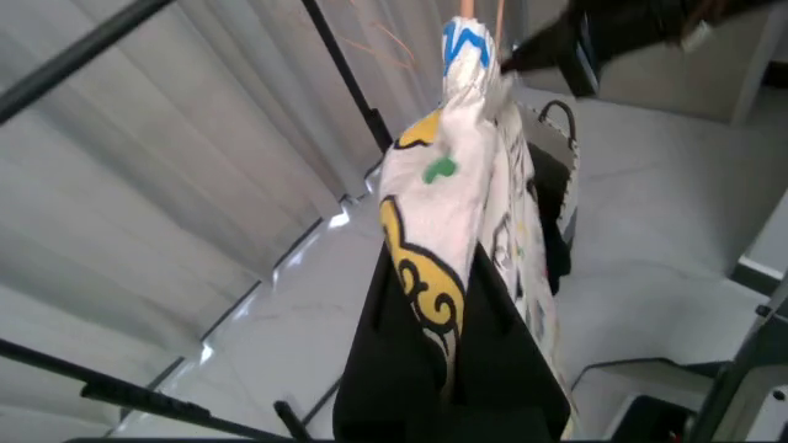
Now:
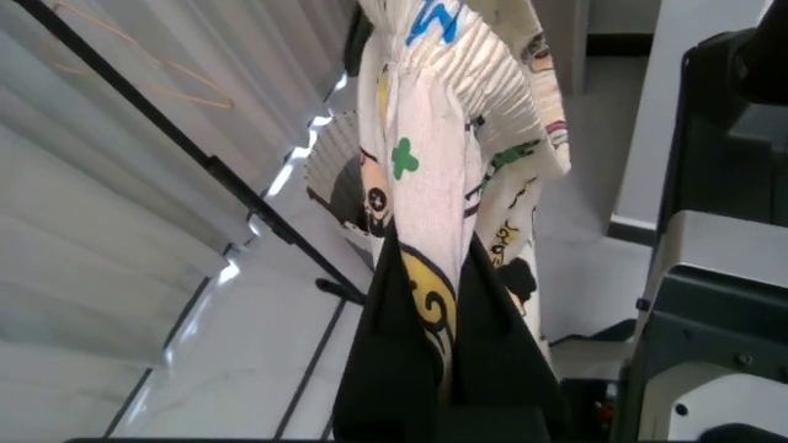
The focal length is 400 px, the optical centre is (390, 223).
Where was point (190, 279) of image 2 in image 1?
[307, 217]
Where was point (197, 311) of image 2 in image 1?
[305, 245]
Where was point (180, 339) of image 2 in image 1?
[287, 264]
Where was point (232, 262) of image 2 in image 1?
[344, 211]
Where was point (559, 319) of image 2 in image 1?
[648, 343]
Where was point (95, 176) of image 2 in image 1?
[261, 110]
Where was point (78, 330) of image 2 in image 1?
[218, 232]
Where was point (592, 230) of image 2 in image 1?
[713, 269]
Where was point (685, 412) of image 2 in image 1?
[781, 398]
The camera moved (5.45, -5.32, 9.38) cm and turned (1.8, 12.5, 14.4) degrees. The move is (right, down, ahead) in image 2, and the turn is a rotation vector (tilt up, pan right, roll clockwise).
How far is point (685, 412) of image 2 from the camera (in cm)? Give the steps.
Same point in image 1: (781, 398)
Lens distortion: small
Corrected for the turn = (781, 398) rotated by (-1.8, -12.5, -14.4) degrees = (667, 305)
Disparity in y = 305 - 412 = -107 px
Pixels from centre = 305 - 223 = 82 px
Depth = (focal length · move down - pixels from centre · move ahead) / disparity = (400 · (-5.32) - 82 · 9.38) / (-107) = (-2128 - 769.16) / (-107) = -2897.16 / (-107) = 27.1 cm
